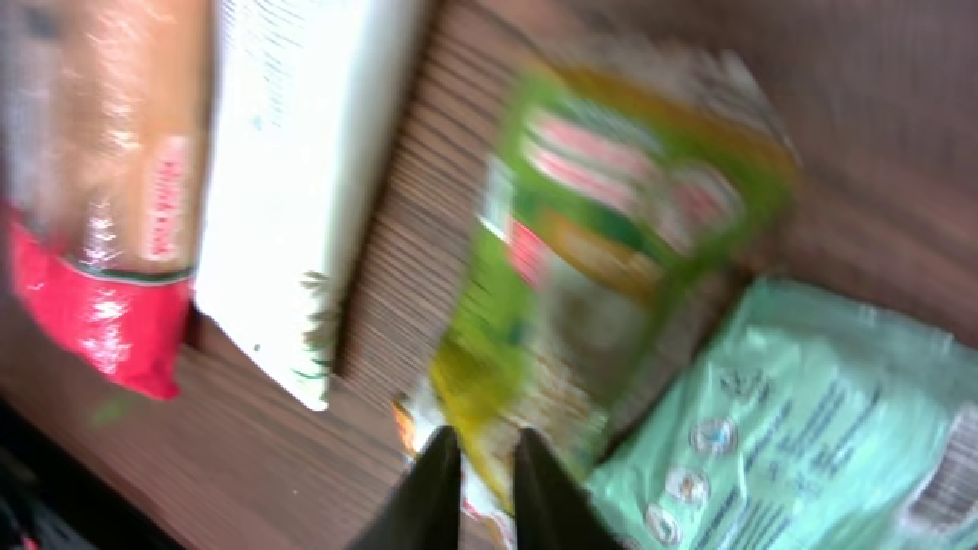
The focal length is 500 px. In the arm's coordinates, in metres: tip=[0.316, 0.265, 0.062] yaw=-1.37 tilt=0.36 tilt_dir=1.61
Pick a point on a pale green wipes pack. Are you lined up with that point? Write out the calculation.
Pale green wipes pack: pixel (803, 448)
Going straight down, the gripper lands at: (531, 368)
Error right in the picture ≈ 0.064 m
Error up in the picture ≈ -0.014 m
Picture right, in the arm's axes = (cos(yaw), sin(yaw)) = (cos(-1.37), sin(-1.37)) = (0.199, -0.980)
Picture up, in the arm's axes = (-sin(yaw), cos(yaw)) = (0.980, 0.199)
Move = error right * picture right + error up * picture up = 0.064 * (0.199, -0.980) + (-0.014) * (0.980, 0.199) = (-0.001, -0.066) m
Goal = tip + move = (0.316, 0.265) + (-0.001, -0.066) = (0.315, 0.199) m
Distance to move = sqrt((-0.001)^2 + (-0.066)^2) = 0.066 m
Lined up (within 0.02 m)? 0.066 >= 0.02, so no
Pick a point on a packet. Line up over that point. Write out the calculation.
Packet: pixel (644, 165)
Going straight down, the gripper lands at: (531, 368)
Error right in the picture ≈ 0.022 m
Error up in the picture ≈ 0.053 m
Picture right, in the arm's axes = (cos(yaw), sin(yaw)) = (cos(-1.37), sin(-1.37)) = (0.199, -0.980)
Picture up, in the arm's axes = (-sin(yaw), cos(yaw)) = (0.980, 0.199)
Move = error right * picture right + error up * picture up = 0.022 * (0.199, -0.980) + 0.053 * (0.980, 0.199) = (0.056, -0.011) m
Goal = tip + move = (0.316, 0.265) + (0.056, -0.011) = (0.372, 0.254) m
Distance to move = sqrt(0.056^2 + (-0.011)^2) = 0.057 m
Lined up before moving (within 0.02 m)? 0.057 >= 0.02, so no
